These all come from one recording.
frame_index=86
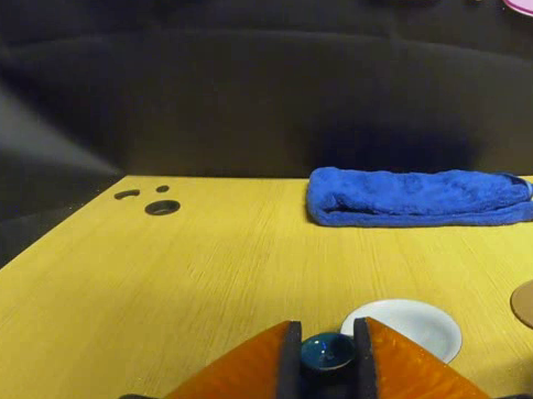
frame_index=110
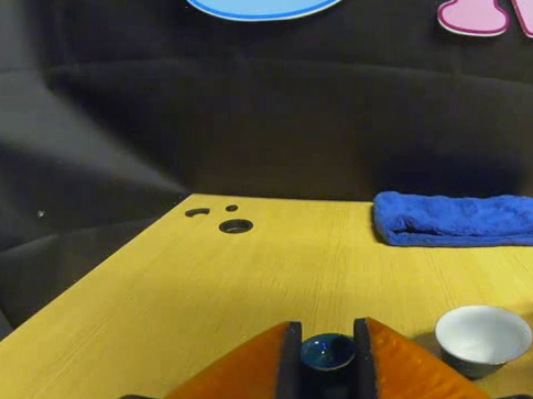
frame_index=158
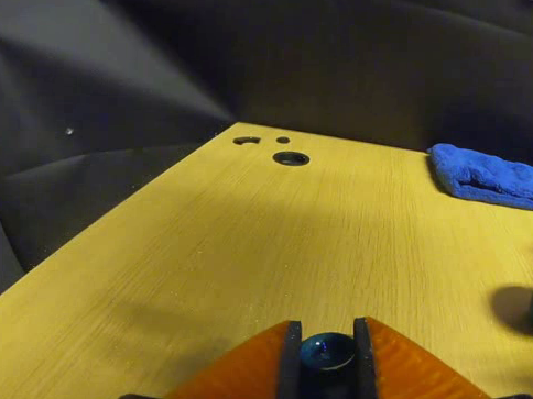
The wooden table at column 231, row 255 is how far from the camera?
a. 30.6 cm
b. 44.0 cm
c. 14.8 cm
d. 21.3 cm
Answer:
a
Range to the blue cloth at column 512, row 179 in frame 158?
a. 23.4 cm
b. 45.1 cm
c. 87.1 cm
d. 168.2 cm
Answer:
b
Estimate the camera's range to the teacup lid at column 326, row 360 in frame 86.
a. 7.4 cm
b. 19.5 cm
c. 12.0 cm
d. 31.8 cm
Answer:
c
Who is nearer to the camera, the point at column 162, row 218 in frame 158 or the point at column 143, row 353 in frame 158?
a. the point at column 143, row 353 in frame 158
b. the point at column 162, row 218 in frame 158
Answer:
a
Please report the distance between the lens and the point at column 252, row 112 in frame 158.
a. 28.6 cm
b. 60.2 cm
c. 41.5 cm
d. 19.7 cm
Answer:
b
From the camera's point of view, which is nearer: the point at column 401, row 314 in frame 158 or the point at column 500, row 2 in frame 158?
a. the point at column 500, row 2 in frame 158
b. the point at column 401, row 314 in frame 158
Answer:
b
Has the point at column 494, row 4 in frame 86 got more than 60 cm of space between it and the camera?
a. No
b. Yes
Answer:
a
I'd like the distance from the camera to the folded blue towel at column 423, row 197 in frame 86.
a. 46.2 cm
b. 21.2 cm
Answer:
a
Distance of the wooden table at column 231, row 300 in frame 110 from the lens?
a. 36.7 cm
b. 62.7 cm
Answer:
a
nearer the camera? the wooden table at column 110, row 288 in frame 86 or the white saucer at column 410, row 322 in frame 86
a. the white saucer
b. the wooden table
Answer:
a
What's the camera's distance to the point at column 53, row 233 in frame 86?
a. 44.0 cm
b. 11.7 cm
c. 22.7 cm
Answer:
a
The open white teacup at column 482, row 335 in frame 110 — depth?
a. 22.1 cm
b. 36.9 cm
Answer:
a
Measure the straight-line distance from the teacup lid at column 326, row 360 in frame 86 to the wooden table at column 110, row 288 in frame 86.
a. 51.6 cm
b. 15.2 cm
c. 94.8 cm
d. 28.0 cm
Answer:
d
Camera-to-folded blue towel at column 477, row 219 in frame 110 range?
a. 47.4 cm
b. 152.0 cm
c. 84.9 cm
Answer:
a
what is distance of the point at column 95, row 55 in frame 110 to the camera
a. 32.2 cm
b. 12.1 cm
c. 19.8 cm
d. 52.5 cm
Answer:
d
